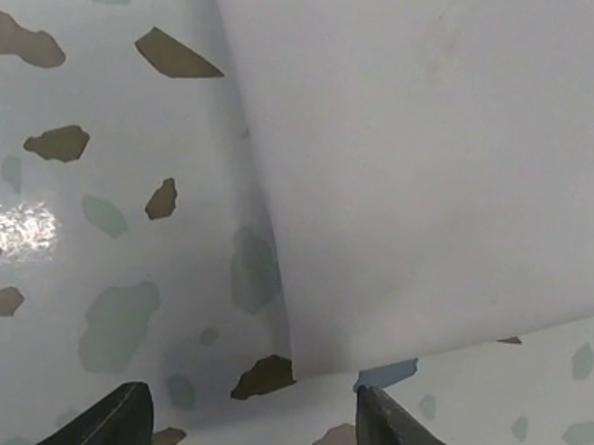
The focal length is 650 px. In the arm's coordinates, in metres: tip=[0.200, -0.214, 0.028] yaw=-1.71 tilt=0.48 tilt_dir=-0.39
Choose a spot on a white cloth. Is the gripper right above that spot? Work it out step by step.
White cloth: at (528, 99)
Going straight down, the gripper lands at: (244, 359)
Error right in the image ≈ 0.068 m
Error up in the image ≈ 0.065 m
Image right, in the arm's axes = (cos(yaw), sin(yaw)) = (cos(-1.71), sin(-1.71)) = (-0.139, -0.990)
Image up, in the arm's axes = (-sin(yaw), cos(yaw)) = (0.990, -0.139)
Move = error right * image right + error up * image up = 0.068 * (-0.139, -0.990) + 0.065 * (0.990, -0.139) = (0.055, -0.076) m
Goal = tip + move = (0.200, -0.214) + (0.055, -0.076) = (0.255, -0.290) m
Length of the move = sqrt(0.055^2 + (-0.076)^2) = 0.094 m
Lined up (within 0.02 m)? 0.094 >= 0.02, so no
